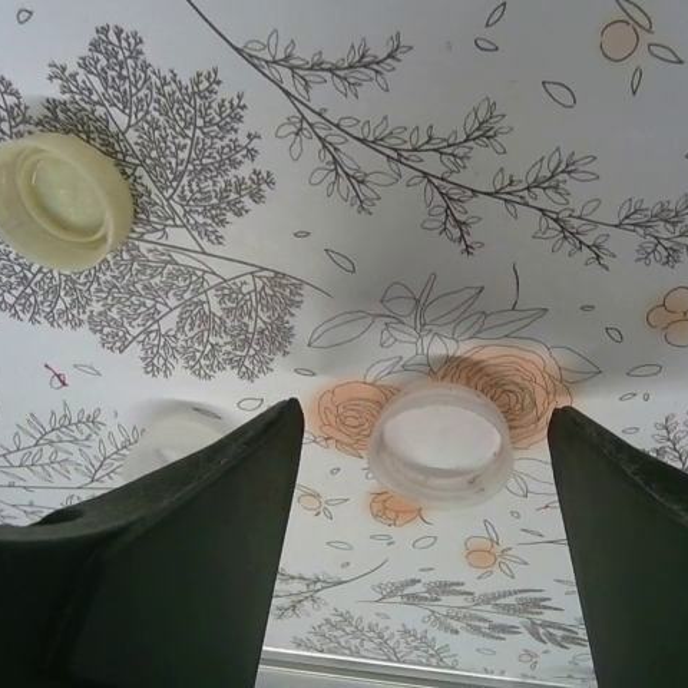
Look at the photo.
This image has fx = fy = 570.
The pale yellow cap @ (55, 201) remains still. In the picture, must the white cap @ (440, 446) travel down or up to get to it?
up
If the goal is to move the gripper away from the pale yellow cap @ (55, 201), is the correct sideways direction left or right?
right
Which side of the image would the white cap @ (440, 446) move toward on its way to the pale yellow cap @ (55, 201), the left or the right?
left
